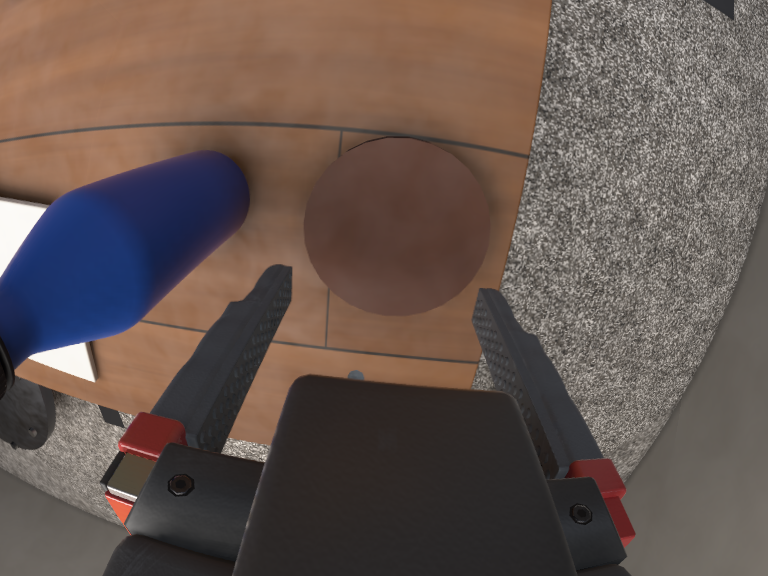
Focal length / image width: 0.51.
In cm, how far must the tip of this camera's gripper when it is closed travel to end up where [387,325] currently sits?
8.2

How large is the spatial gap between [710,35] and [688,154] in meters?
0.428

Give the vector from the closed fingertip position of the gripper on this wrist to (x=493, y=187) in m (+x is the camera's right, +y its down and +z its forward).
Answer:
(0.062, -0.059, 0.040)

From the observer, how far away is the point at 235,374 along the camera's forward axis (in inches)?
3.87

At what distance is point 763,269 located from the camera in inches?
37.44

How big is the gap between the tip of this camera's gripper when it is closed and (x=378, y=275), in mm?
45

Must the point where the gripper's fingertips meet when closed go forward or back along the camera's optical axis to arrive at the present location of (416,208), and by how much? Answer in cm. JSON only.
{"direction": "forward", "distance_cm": 2.8}

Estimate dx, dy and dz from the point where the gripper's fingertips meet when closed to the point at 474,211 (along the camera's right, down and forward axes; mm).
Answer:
(47, -43, 28)

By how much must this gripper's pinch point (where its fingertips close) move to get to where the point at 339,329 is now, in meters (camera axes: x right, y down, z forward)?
(-0.029, 0.024, 0.080)

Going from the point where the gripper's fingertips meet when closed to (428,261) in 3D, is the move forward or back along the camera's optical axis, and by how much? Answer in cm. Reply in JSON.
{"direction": "forward", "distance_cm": 4.0}

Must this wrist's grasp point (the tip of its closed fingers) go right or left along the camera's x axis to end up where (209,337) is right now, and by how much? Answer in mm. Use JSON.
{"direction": "left", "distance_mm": 52}

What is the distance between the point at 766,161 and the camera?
882 millimetres

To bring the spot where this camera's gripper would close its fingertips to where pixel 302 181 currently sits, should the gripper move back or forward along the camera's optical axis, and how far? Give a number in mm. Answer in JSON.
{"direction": "forward", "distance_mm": 40}

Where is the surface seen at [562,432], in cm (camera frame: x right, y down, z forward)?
(4.5, 3.6, 8.6)

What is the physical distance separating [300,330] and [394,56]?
176mm

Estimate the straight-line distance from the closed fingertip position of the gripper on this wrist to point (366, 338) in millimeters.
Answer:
89

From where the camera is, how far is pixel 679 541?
1074mm

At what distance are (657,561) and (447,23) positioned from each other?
2.098 meters

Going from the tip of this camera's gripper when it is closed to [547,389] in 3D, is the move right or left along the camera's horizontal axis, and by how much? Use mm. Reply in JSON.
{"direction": "right", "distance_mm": 47}

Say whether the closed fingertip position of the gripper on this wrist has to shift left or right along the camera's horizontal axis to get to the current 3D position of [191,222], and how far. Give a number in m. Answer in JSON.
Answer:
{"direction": "left", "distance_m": 0.077}
